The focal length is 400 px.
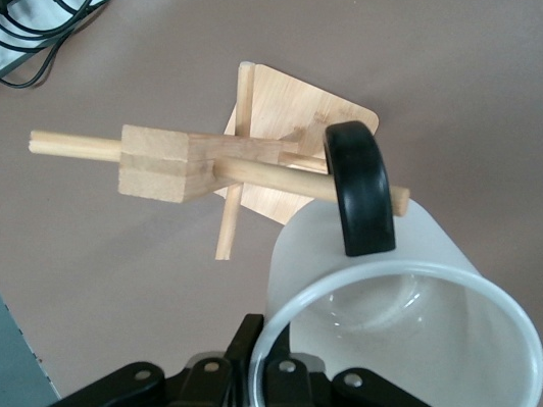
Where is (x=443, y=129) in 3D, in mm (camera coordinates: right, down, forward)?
(193, -83, 433)

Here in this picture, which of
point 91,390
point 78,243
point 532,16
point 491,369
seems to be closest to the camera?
point 91,390

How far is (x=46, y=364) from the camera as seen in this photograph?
0.577 metres

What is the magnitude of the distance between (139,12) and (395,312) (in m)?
0.456

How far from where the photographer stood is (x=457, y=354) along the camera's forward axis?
0.162 m

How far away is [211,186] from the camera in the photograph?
0.554ft

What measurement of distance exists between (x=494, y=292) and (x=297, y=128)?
35.7 centimetres

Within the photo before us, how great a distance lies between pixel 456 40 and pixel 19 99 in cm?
54.1

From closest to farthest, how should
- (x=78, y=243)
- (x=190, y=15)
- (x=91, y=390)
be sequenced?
(x=91, y=390), (x=190, y=15), (x=78, y=243)

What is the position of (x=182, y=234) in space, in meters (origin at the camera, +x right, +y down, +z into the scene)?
(-0.113, 0.039, 0.509)

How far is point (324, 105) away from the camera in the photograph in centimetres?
44.1

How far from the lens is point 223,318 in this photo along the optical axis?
0.515 meters

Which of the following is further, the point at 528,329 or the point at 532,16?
the point at 532,16

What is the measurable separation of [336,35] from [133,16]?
0.807ft

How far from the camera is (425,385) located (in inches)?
6.53

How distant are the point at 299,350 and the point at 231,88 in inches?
13.94

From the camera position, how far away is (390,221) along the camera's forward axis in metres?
0.119

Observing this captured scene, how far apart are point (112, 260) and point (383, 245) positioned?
48.4cm

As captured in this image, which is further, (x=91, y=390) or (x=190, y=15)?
(x=190, y=15)

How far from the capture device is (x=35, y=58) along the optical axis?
1.676 feet

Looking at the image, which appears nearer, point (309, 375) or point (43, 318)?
point (309, 375)

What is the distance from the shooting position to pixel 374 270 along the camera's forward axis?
115 mm

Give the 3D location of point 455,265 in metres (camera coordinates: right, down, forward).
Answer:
(0.055, 0.018, 0.115)
